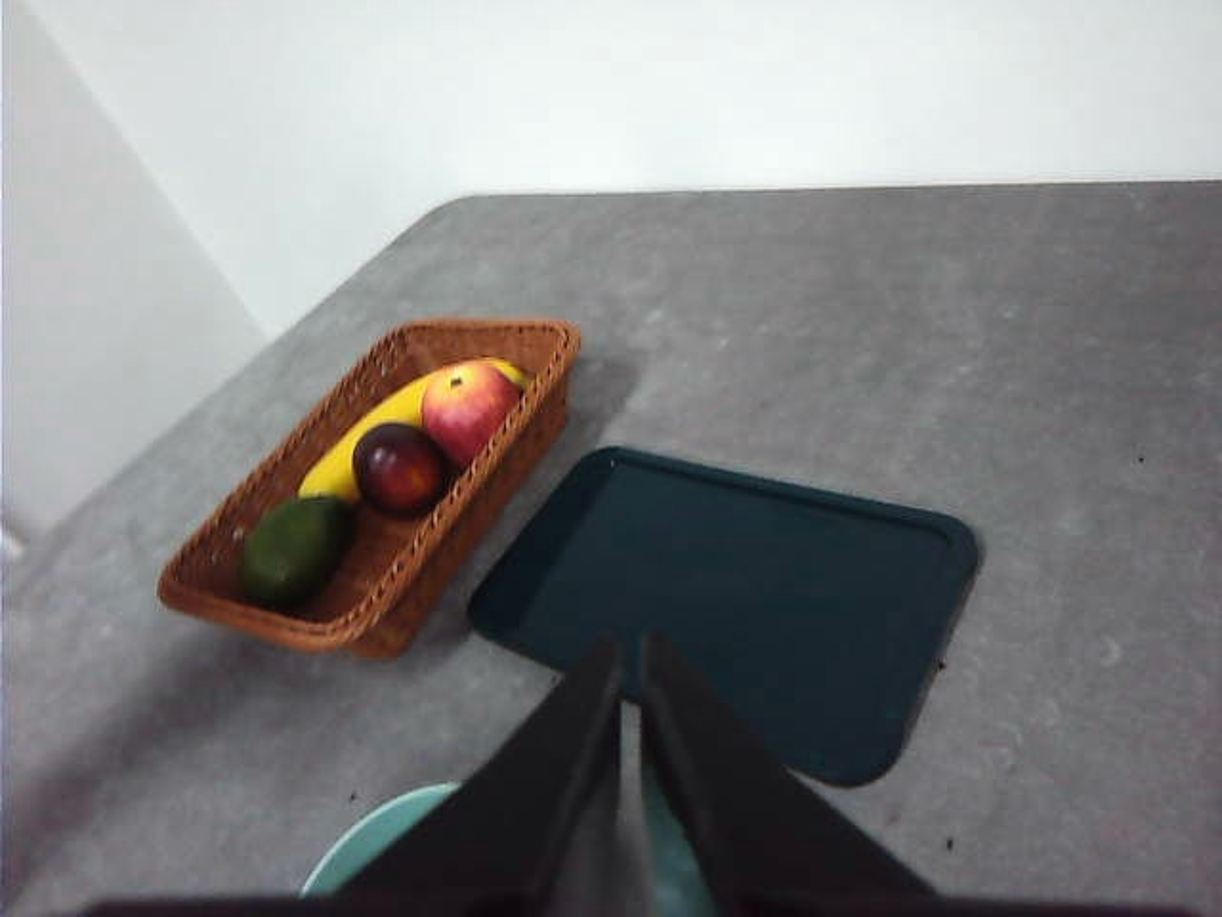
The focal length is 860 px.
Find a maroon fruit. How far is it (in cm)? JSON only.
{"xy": [401, 465], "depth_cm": 58.4}
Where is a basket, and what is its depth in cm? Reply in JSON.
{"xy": [514, 447], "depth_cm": 59.1}
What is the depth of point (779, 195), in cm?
82.2
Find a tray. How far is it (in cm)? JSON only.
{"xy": [766, 593], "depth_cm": 48.1}
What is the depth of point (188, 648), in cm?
59.7
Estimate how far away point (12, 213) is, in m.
1.083
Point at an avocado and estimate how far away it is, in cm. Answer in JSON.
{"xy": [294, 547], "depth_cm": 56.1}
